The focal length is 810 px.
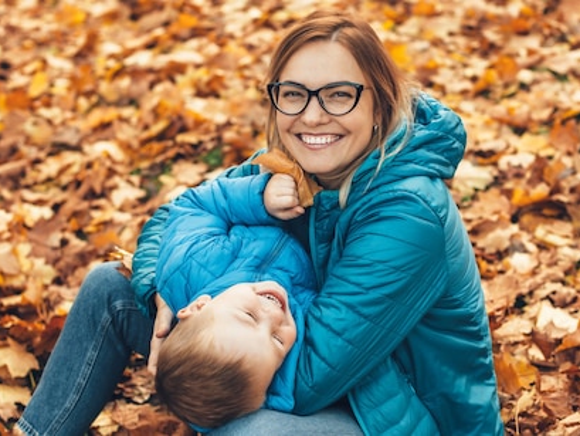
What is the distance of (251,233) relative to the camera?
224 centimetres

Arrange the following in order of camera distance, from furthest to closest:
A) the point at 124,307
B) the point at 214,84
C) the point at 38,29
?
the point at 38,29
the point at 214,84
the point at 124,307

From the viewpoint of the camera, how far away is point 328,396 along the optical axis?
2.00 metres

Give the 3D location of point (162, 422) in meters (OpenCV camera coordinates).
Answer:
(-0.43, 0.69, 2.76)

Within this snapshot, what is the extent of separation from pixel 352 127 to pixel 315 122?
10 cm

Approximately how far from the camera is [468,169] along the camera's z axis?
3775 millimetres

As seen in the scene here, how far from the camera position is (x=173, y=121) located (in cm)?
437

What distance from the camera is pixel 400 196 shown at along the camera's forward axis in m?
2.00

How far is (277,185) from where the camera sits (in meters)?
2.22

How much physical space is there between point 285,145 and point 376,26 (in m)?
3.12

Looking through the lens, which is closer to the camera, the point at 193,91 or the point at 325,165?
the point at 325,165

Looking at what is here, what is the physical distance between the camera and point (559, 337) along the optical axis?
280 cm

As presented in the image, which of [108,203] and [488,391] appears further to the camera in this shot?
[108,203]

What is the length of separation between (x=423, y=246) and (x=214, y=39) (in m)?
3.67

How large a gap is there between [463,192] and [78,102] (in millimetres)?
2387

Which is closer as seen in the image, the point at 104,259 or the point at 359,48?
the point at 359,48

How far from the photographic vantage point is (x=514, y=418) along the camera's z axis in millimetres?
2570

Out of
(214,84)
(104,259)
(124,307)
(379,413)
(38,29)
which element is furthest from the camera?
(38,29)

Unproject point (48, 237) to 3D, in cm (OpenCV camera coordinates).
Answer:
(-107, 9, 367)

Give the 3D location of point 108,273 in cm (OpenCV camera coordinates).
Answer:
(-55, 17, 249)

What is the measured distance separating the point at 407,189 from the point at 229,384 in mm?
637

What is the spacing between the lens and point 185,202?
2438mm

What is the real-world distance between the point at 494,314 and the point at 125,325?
133cm
